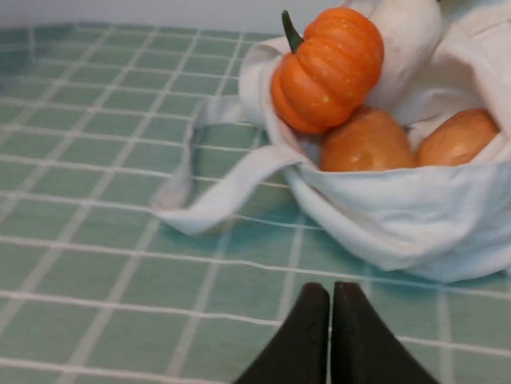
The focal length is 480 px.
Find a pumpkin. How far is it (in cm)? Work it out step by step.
Location: (327, 75)
Edge pixels: (280, 62), (379, 79)
Span in pixels = √((379 − 280)² + (79 − 62)²) = 100 px
Real span ≈ 6.5 cm
Depth = focal length × real span ÷ span in pixels = 480 × 6.5 ÷ 100 = 31.2 cm
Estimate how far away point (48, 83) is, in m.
0.417
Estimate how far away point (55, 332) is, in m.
0.243
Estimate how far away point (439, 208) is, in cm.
25.9
